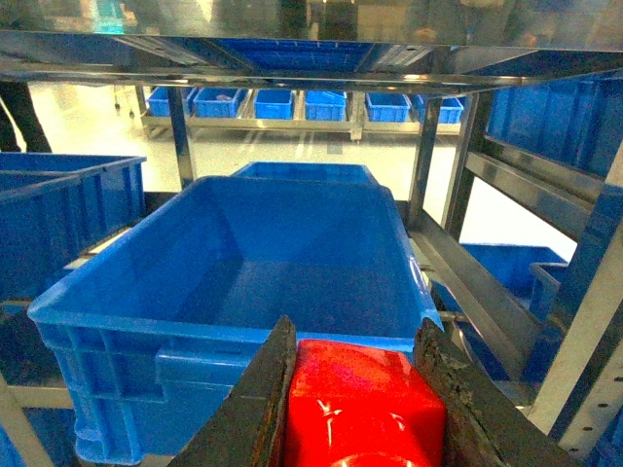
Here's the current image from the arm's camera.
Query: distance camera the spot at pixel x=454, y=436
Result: Somewhere near 72 mm.
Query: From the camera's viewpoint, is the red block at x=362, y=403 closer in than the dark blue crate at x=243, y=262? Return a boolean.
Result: true
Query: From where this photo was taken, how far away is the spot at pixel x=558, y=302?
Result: Depth: 435 mm.
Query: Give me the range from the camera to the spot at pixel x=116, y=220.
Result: I'd estimate 1011 mm.
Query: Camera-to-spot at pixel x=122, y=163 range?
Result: It's about 1005 mm away.
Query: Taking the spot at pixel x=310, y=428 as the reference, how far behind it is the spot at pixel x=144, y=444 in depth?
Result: I'd say 280 mm.
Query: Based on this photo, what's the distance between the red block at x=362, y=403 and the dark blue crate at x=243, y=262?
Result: Best guess: 682 mm.
